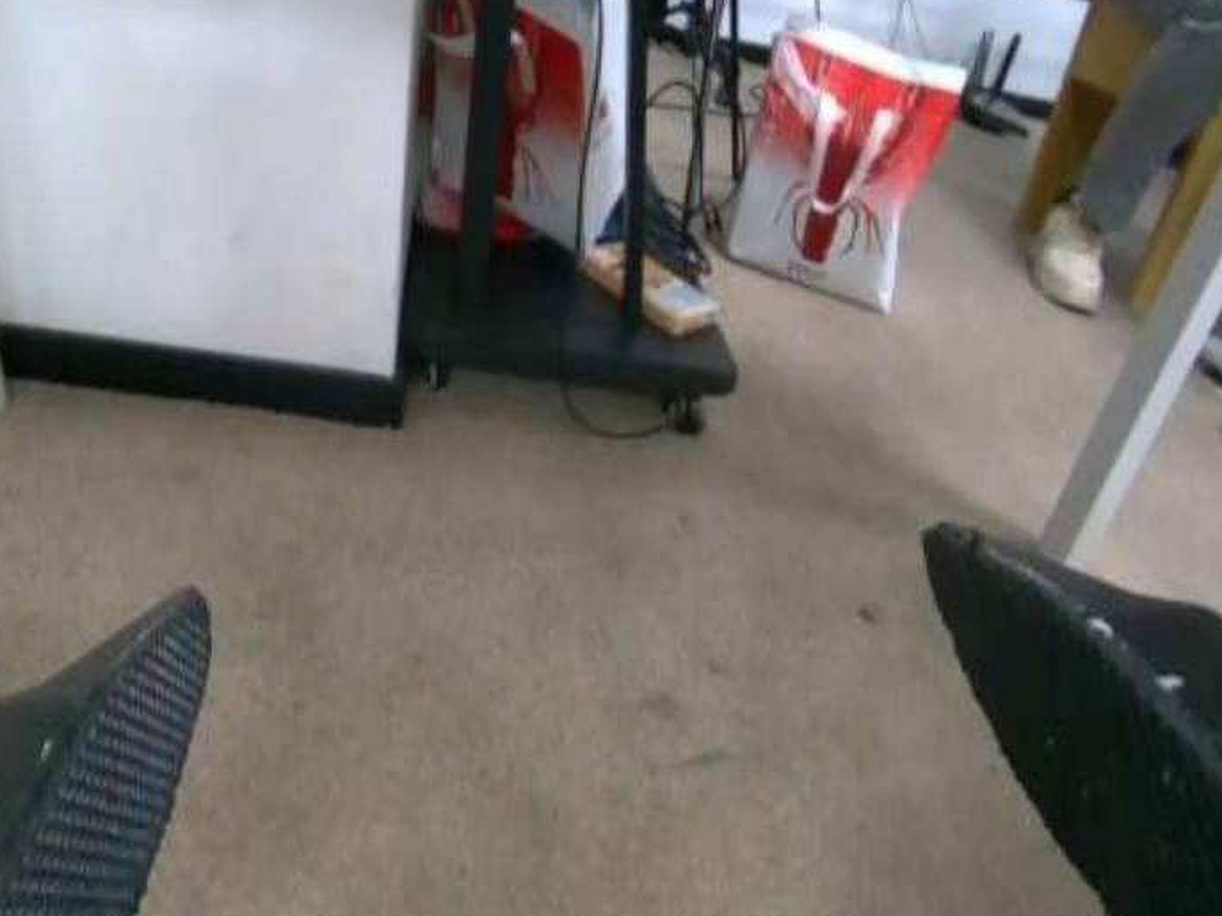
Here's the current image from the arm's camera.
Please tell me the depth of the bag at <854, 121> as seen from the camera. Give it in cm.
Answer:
136
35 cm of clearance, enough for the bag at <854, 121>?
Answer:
Yes.
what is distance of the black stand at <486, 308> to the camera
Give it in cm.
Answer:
106
